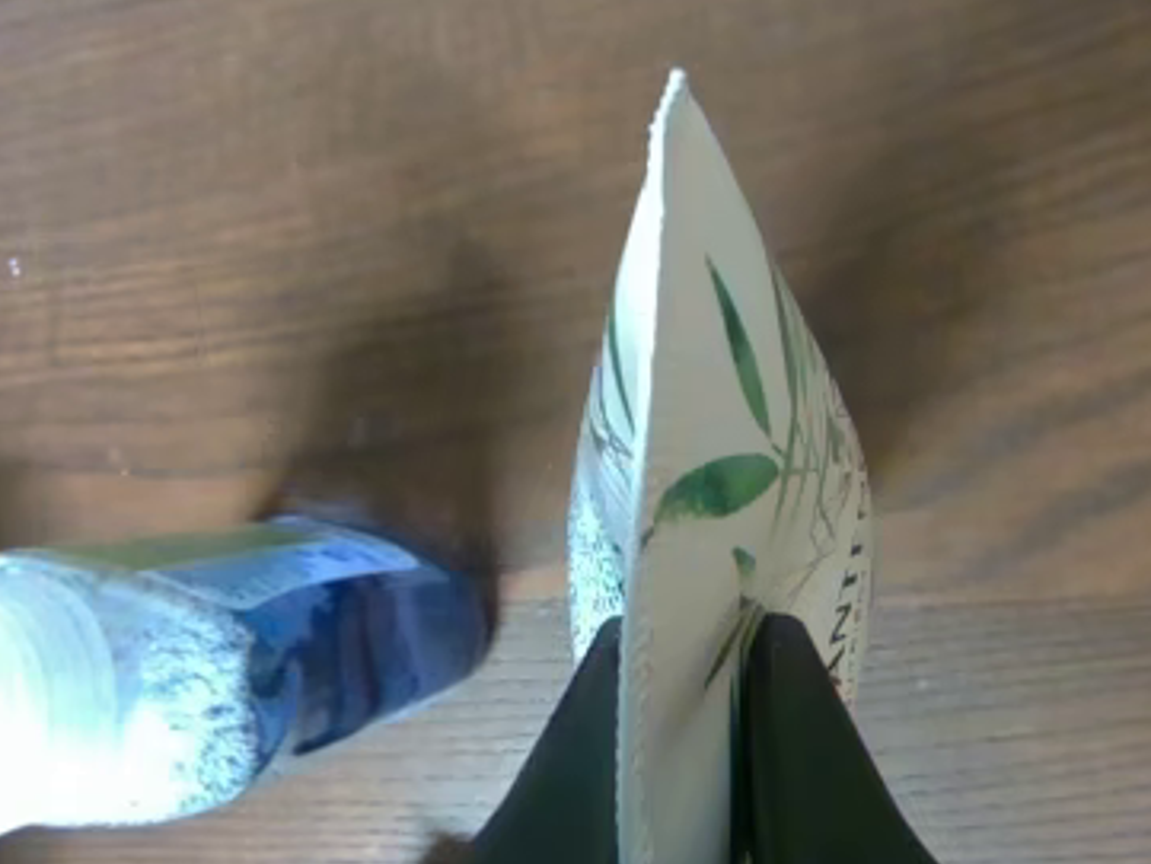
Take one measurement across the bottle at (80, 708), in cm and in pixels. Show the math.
Real size ≈ 4.9 cm
Edges: (59, 548), (96, 823)
Size in the image = √((96 − 59)² + (823 − 548)²) = 277 px
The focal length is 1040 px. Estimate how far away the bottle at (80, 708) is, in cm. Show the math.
Depth = focal length × real size / size in the image = 1040 × 4.9 / 277 = 18.4 cm
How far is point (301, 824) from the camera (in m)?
0.284
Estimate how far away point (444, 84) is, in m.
0.298
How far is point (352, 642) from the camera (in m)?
0.225
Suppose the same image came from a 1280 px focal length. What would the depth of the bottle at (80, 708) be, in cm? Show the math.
Depth = focal length × real size / size in the image = 1280 × 4.9 / 277 = 22.6 cm
